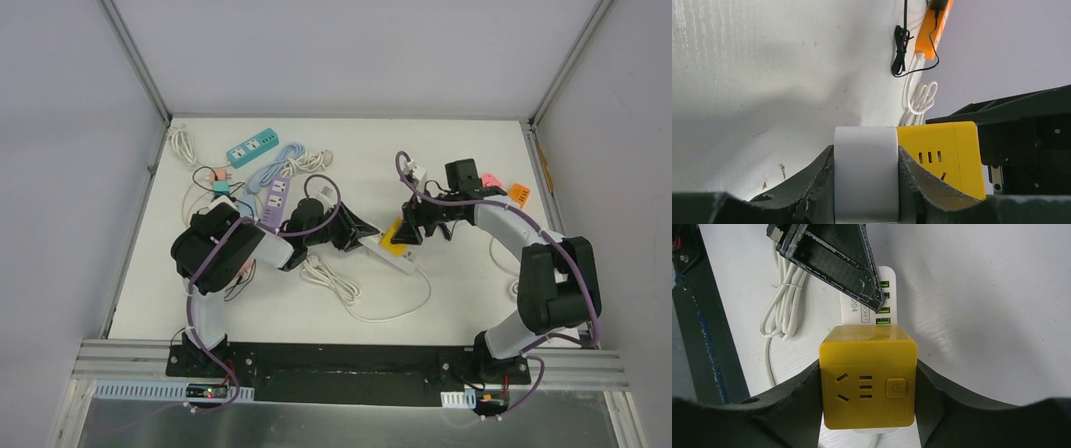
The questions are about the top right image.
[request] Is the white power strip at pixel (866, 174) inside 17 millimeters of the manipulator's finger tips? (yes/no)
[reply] No
